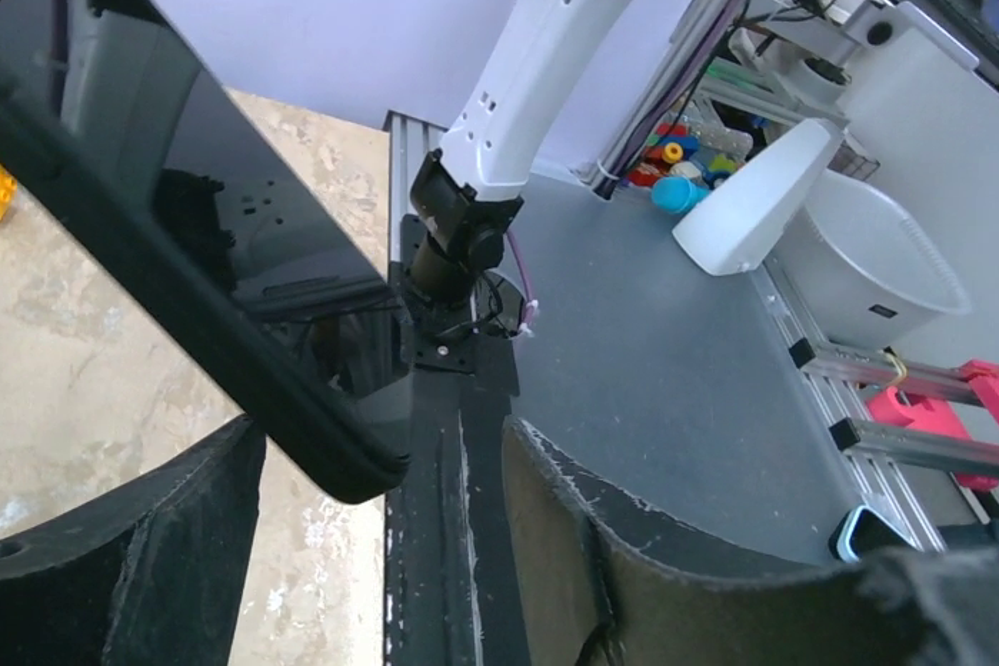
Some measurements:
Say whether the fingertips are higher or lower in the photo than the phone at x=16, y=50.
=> lower
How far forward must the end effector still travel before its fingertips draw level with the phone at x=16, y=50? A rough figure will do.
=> 1cm
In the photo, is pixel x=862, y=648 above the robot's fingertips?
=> no
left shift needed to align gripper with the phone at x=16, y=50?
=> yes
